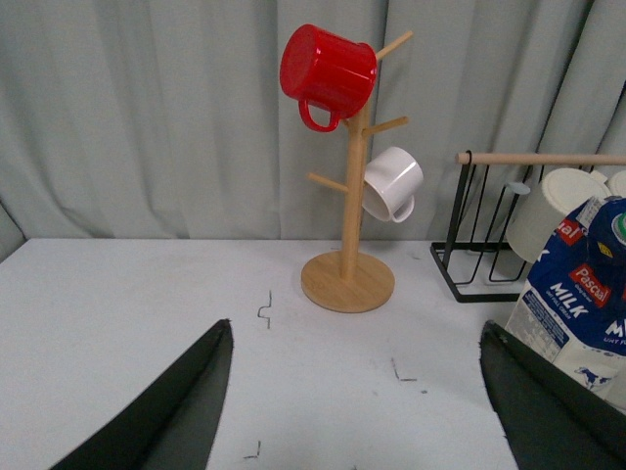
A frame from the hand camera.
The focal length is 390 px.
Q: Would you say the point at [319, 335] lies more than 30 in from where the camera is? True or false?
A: false
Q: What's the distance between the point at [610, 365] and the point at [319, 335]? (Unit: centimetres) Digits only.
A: 27.4
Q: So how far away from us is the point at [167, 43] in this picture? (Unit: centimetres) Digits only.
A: 43.8
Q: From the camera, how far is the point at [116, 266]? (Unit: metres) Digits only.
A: 0.570
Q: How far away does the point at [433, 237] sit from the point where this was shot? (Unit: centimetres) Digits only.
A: 63.3
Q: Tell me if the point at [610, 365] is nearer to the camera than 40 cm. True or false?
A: true
